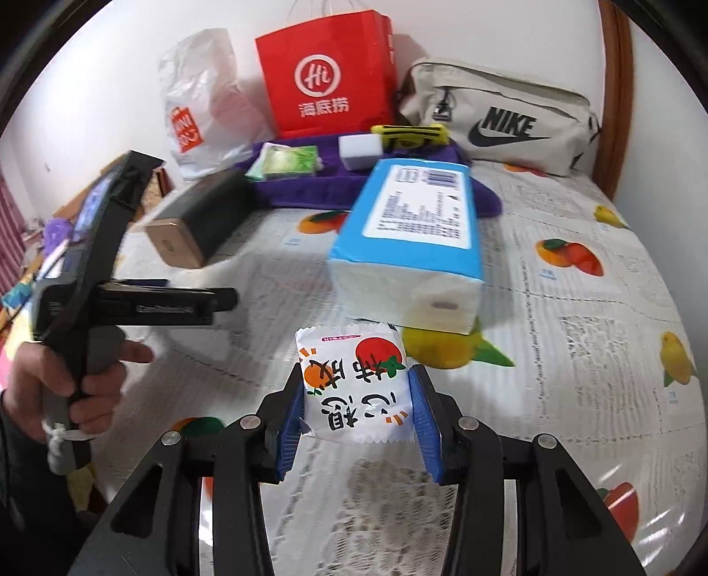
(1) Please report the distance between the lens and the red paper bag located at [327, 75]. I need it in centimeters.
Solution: roughly 34.6 cm
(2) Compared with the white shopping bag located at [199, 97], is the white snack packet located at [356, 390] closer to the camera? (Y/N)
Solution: Y
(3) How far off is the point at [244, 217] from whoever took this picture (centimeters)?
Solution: roughly 31.0 cm
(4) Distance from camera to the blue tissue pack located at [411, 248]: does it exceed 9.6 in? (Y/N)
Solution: N
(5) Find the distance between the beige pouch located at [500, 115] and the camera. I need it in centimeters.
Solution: roughly 31.3 cm
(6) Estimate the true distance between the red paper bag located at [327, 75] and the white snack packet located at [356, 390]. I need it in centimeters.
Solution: roughly 48.9 cm
